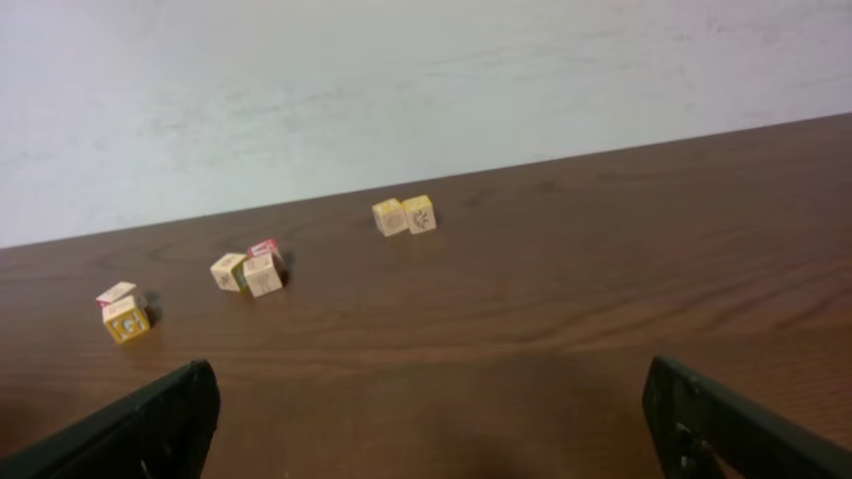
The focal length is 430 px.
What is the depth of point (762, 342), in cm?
28.2
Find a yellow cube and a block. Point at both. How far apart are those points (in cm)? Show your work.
Yellow cube: at (125, 319), depth ≈ 41.8 cm
Block: at (418, 205), depth ≈ 48.9 cm
Gap in the image plane ≈ 30.8 cm
Depth gap = 48.9 - 41.8 = 7.1 cm
Total distance = √(gap in the image plane² + depth gap²) = √(30.8² + 7.1²) = 31.6 cm
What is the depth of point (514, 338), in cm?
32.8
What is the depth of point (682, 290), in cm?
33.6
